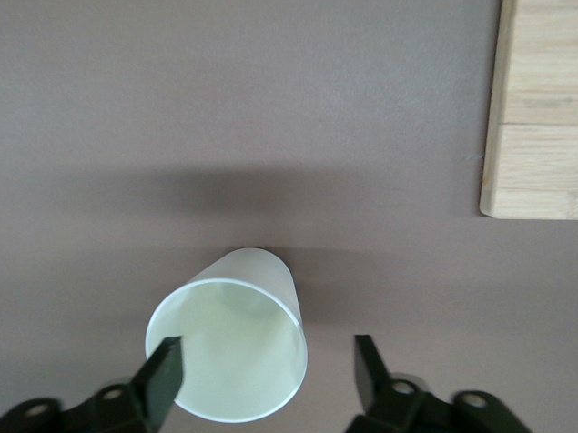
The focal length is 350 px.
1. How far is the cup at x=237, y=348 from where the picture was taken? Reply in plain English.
Depth: 20.8 cm.
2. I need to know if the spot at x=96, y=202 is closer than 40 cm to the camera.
yes
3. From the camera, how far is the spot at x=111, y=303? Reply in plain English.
It's roughly 25.0 cm from the lens.
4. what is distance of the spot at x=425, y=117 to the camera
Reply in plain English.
21.1 cm from the camera.
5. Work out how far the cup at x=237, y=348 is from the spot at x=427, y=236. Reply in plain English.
Estimated: 13.8 cm.
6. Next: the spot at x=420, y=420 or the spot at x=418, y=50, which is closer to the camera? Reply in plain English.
That's the spot at x=420, y=420.
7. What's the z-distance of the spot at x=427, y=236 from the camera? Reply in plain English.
Maybe 22.6 cm.
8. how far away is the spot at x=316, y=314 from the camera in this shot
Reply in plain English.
Depth: 24.3 cm.
